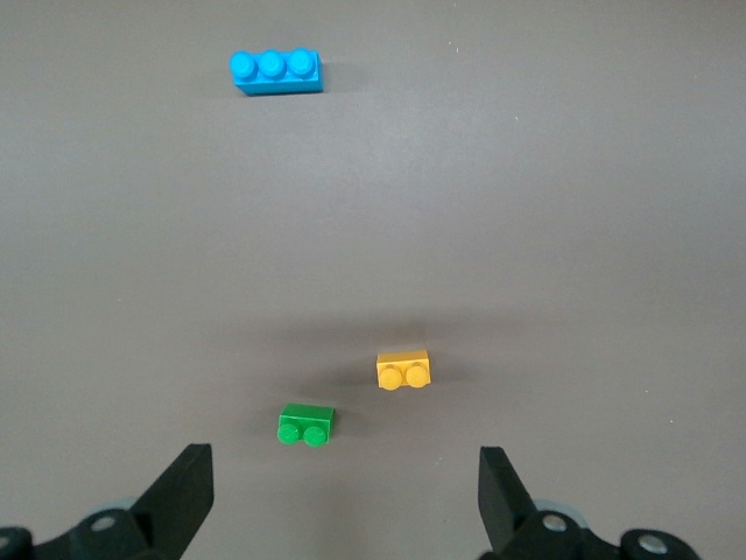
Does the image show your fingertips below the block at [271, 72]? Yes.
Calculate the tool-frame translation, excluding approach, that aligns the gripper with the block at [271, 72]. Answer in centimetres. To line the gripper up with the block at [271, 72] in its own frame, it should move 10.2 centimetres to the left and 25.8 centimetres up.
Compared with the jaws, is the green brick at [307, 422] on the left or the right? My answer: left.
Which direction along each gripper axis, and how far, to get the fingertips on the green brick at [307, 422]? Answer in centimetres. The gripper should go 7.2 centimetres to the left, 13.1 centimetres down and 35.5 centimetres forward.
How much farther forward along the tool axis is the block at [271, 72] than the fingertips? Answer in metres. 0.334 metres in the pointing direction.
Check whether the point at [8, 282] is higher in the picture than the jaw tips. Yes.
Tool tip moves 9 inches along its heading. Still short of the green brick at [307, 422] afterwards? yes
